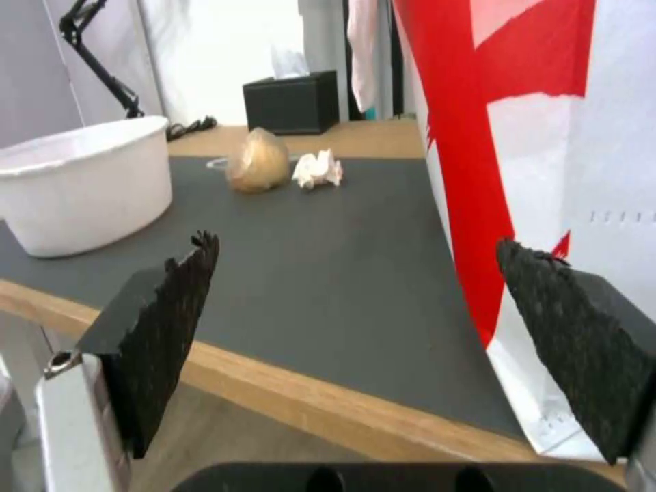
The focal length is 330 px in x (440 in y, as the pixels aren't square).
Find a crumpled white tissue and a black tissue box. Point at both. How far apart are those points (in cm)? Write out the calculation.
Crumpled white tissue: at (317, 169), depth ≈ 48.0 cm
Black tissue box: at (291, 103), depth ≈ 76.9 cm
Offset in the image plane ≈ 18.0 cm
Depth offset = 76.9 - 48.0 = 28.9 cm
Total distance = sqrt(offset in the image plane^2 + depth offset^2) = sqrt(18.0^2 + 28.9^2) = 34.0 cm
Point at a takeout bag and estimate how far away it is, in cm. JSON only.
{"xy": [547, 136], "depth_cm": 13.5}
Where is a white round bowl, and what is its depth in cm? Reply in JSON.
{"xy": [82, 185], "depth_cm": 37.7}
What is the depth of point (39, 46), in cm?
111.8
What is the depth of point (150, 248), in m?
0.40
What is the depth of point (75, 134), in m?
0.54
